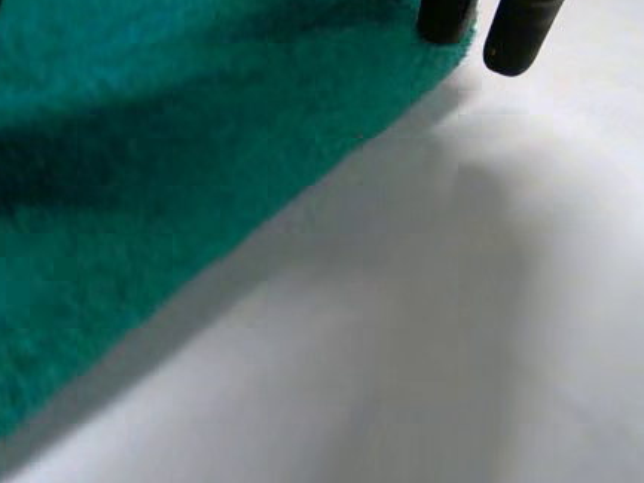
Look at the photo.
Input: Which sits closer to the camera, point <396, 122> or point <256, 226>, in this frame?
Output: point <256, 226>
Input: Find the distance between point <317, 220> and the camera. Give it in millimeters. No need to be exact.
Output: approximately 153 mm
Input: Ranking point <168, 324> and point <481, 80> by distance from the camera, which comes out farther?
Output: point <481, 80>
